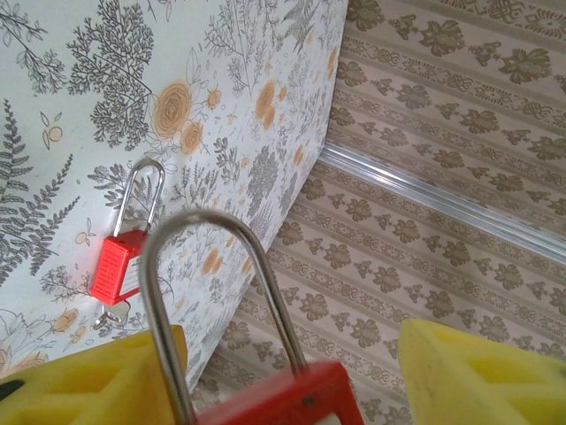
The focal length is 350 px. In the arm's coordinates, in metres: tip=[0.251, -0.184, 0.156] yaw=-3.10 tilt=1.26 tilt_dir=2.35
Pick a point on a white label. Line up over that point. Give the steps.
White label: at (130, 282)
Going straight down, the gripper lands: left of the image
Gap right in the image ≈ -0.016 m, ignoring height (the point only appears right of the landing spot because of the viewpoint)
Gap up in the image ≈ -0.150 m
Image right, in the arm's axes = (cos(yaw), sin(yaw)) = (cos(-3.10), sin(-3.10)) = (-0.999, -0.042)
Image up, in the arm's axes = (-sin(yaw), cos(yaw)) = (0.042, -0.999)
Move = gap right × image right + gap up × image up = -0.016 × (-0.999, -0.042) + (-0.150) × (0.042, -0.999) = (0.010, 0.151) m
New position = tip + move = (0.251, -0.184) + (0.010, 0.151) = (0.261, -0.033) m
Distance to move = √(0.010² + 0.151²) = 0.151 m
Lined up before the move (within 0.02 m)? 0.151 ≥ 0.02, so no
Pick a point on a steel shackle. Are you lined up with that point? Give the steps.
Steel shackle: at (178, 391)
Going straight down, the gripper lands: left of the image
Gap right in the image ≈ -0.019 m, ignoring height (the point only appears right of the landing spot because of the viewpoint)
Gap up in the image ≈ 0.020 m
Image right, in the arm's axes = (cos(yaw), sin(yaw)) = (cos(-3.10), sin(-3.10)) = (-0.999, -0.042)
Image up, in the arm's axes = (-sin(yaw), cos(yaw)) = (0.042, -0.999)
Move = gap right × image right + gap up × image up = -0.019 × (-0.999, -0.042) + 0.020 × (0.042, -0.999) = (0.020, -0.019) m
New position = tip + move = (0.251, -0.184) + (0.020, -0.019) = (0.271, -0.203) m
Distance to move = √(0.020² + (-0.019)²) = 0.028 m
Lined up (within 0.02 m)? 0.028 ≥ 0.02, so no
